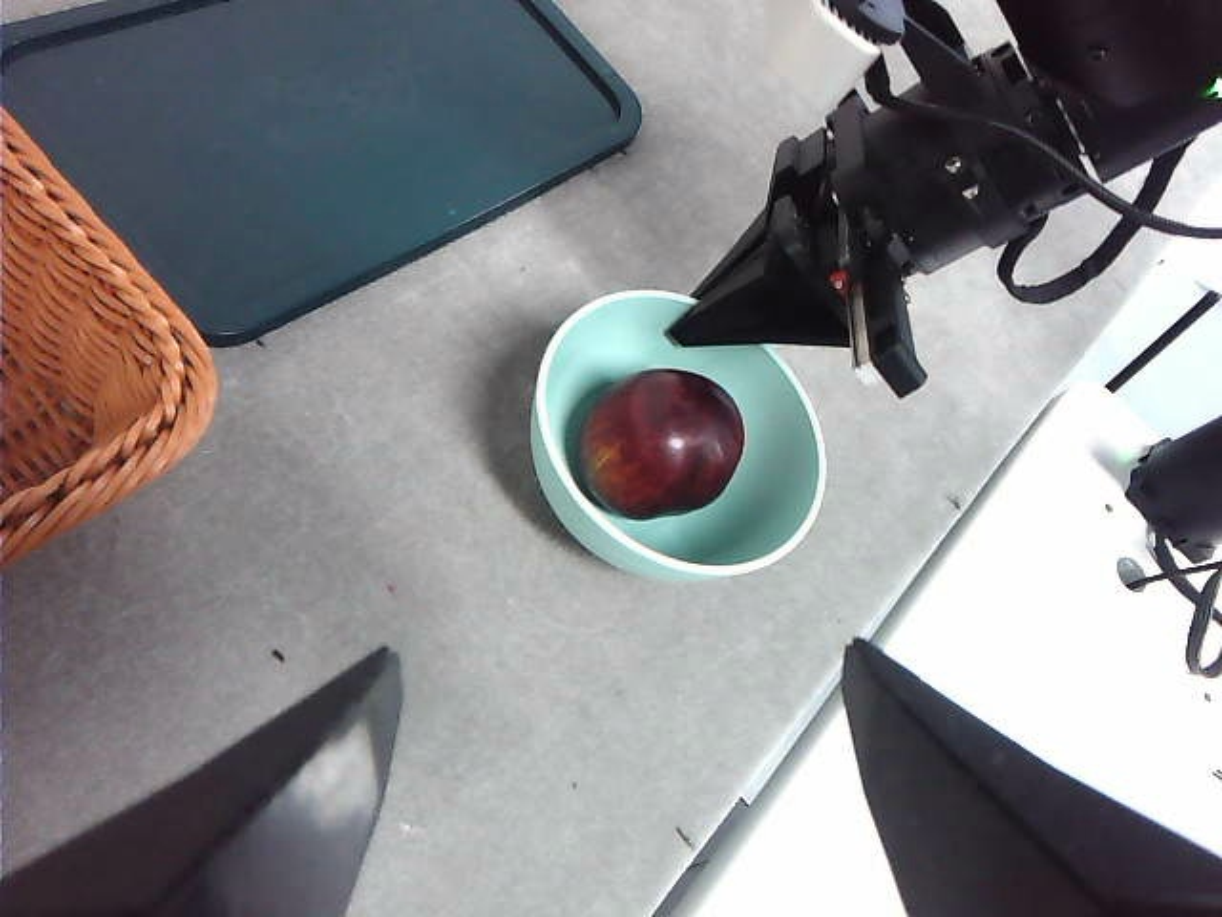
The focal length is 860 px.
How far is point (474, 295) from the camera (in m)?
0.383
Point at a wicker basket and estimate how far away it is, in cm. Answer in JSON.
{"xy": [79, 362], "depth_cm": 28.5}
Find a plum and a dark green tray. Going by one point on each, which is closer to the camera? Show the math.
Plum: pixel (659, 442), depth ≈ 32.0 cm
Dark green tray: pixel (287, 134), depth ≈ 37.7 cm
Depths: 32.0 < 37.7
Answer: plum
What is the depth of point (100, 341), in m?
0.274
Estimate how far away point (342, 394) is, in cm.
34.1
